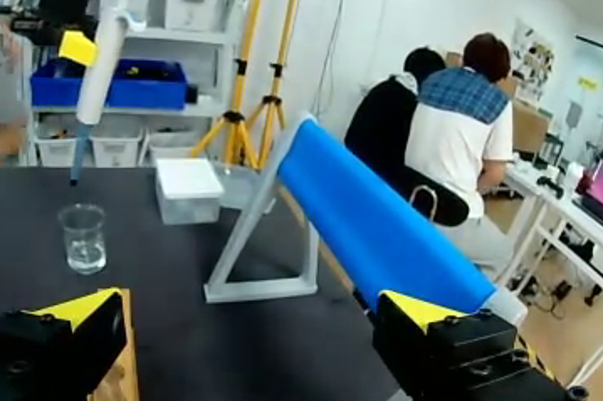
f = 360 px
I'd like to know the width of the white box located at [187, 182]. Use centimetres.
Roughly 11.2 cm.
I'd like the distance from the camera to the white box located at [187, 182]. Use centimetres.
The camera is 61.6 cm from the white box located at [187, 182].
